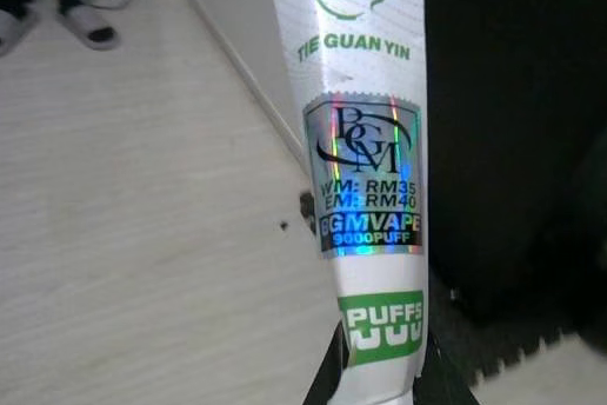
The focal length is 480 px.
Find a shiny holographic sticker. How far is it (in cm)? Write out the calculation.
Pixel: (362, 135)
Endpoints: (361, 94), (368, 254)
Apparent size = sqrt((368 - 361)^2 + (254 - 94)^2) = 160 px
Physical size: about 2.3 cm
Distance = focal length * physical size / apparent size = 480 * 2.3 / 160 = 6.9 cm
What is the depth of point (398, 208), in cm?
6.8
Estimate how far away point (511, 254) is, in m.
0.87
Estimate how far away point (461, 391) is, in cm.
7.4
